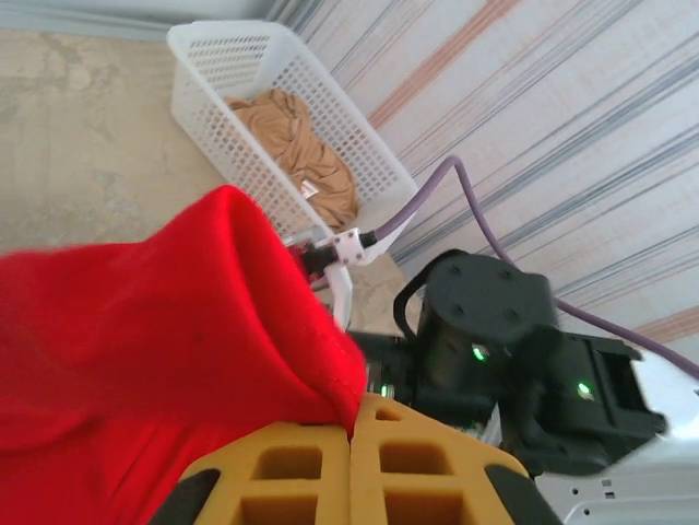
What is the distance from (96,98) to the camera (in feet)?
1.59

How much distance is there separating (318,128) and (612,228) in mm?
468

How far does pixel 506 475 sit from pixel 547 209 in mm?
663

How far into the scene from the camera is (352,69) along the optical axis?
0.74 metres

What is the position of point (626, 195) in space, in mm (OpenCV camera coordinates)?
(394, -90, 590)

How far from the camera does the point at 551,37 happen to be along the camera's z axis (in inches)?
22.72

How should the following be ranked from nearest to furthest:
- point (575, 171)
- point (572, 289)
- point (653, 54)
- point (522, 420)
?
point (522, 420) < point (653, 54) < point (575, 171) < point (572, 289)

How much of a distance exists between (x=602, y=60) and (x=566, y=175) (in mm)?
154

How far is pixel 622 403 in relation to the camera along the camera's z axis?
0.25 metres

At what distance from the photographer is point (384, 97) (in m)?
0.72

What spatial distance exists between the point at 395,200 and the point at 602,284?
0.34 meters

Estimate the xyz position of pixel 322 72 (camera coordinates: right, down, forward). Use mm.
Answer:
(-35, -289, 658)

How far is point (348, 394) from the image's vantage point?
0.255 ft

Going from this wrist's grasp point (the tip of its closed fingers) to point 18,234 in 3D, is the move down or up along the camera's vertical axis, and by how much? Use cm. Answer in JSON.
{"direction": "up", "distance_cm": 5.6}

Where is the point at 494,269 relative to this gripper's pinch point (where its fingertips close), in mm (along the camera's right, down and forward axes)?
(80, -29, 137)

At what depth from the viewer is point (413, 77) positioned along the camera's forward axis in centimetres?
68.9

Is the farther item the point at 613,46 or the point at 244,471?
the point at 613,46

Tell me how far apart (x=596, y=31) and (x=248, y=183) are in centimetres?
49.3

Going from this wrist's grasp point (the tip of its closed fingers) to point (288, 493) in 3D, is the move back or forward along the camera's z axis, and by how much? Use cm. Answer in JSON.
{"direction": "back", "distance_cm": 3.5}

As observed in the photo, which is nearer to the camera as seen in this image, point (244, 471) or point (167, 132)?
point (244, 471)

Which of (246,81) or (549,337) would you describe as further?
(246,81)

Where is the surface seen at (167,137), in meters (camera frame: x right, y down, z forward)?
(-0.221, -0.153, 0.528)

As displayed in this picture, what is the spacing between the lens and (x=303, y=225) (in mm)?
505

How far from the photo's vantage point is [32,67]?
0.45 m

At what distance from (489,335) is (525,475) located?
0.483ft

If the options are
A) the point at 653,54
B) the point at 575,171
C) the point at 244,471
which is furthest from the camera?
the point at 575,171

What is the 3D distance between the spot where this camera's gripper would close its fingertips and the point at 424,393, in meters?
0.17
